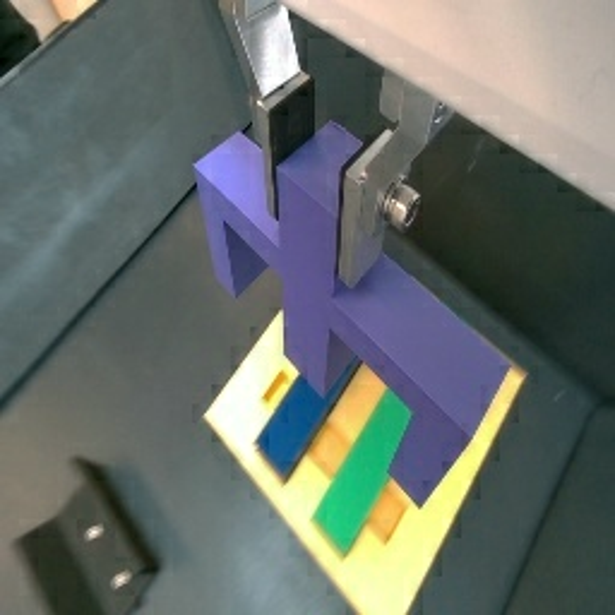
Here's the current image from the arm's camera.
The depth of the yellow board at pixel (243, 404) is 39 centimeters.
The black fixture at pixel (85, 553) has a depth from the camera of 40 centimeters.
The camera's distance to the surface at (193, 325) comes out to 48 centimeters.
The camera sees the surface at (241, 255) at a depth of 22 centimeters.
